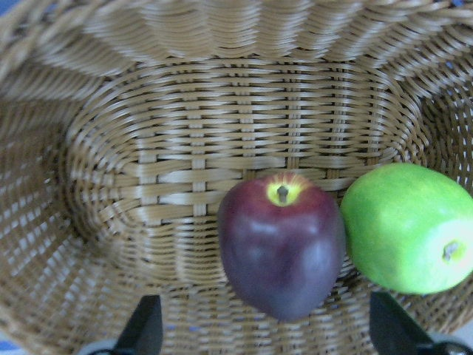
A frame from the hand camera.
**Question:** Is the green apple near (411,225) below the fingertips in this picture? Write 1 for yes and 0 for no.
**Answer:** 0.

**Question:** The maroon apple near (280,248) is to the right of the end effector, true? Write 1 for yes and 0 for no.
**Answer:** 1

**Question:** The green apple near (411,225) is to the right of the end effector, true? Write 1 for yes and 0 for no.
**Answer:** 1

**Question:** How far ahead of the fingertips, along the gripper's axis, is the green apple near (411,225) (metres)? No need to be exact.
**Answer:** Looking down the gripper's axis, the fingertips are behind the green apple near (411,225) by 0.04 metres.

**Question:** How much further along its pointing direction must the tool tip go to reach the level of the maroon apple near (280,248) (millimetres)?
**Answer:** Measured along the approach axis, the fingertips are short of the maroon apple near (280,248) by 25 millimetres.

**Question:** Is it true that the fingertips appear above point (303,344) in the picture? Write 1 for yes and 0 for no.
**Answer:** 1.

